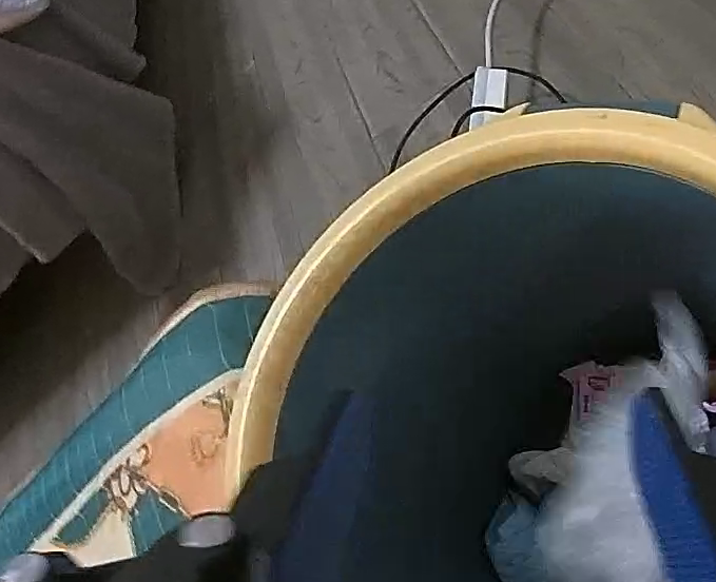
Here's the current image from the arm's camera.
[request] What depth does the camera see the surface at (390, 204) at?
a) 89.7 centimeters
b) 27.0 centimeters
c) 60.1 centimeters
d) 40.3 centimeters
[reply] b) 27.0 centimeters
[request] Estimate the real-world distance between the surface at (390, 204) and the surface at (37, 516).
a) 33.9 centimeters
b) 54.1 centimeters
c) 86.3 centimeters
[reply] a) 33.9 centimeters
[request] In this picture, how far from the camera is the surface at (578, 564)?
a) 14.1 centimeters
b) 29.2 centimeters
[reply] b) 29.2 centimeters
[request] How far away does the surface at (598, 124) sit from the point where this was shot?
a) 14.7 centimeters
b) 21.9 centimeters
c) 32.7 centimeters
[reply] b) 21.9 centimeters
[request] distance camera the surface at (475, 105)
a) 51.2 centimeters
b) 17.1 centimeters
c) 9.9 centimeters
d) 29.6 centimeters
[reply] a) 51.2 centimeters
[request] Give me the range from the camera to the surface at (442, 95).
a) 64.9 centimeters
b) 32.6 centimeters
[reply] a) 64.9 centimeters
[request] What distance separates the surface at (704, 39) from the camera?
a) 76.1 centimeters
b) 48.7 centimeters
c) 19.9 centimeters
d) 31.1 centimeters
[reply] b) 48.7 centimeters
